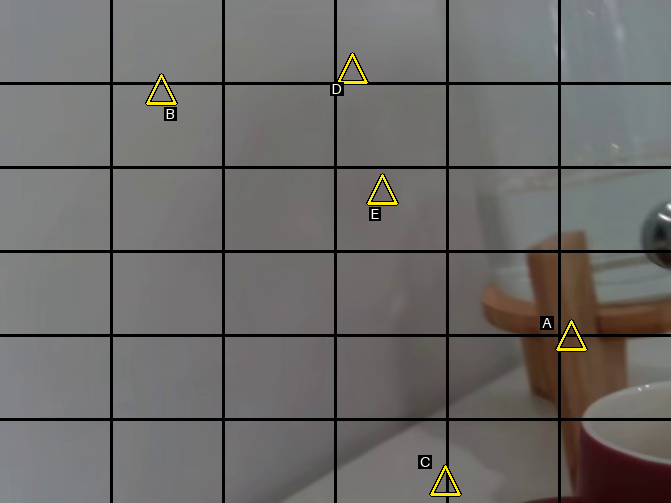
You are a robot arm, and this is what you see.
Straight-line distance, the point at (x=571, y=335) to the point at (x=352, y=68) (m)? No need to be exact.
0.24 meters
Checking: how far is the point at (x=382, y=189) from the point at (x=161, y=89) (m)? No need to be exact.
0.17 meters
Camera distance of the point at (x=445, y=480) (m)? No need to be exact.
0.37 meters
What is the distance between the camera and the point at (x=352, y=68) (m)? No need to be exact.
0.43 meters
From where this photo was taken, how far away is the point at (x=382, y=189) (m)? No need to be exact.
0.45 meters
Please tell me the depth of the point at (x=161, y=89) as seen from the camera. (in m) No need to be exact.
0.36 meters
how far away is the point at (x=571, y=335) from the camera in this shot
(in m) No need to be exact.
0.28 meters
